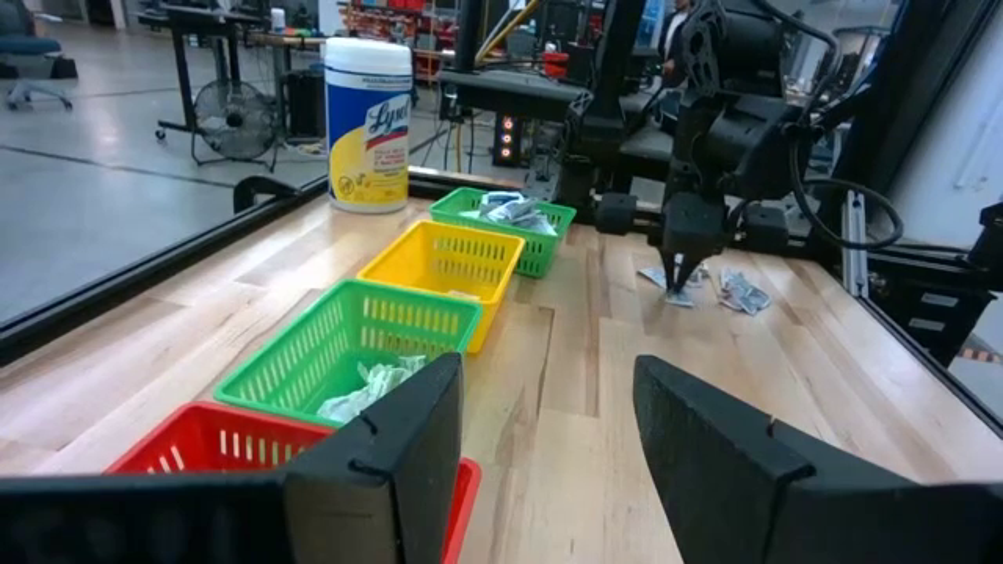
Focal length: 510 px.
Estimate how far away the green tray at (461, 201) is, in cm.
62.6
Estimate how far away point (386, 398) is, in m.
0.082
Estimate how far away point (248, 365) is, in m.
0.288
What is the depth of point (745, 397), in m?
0.433
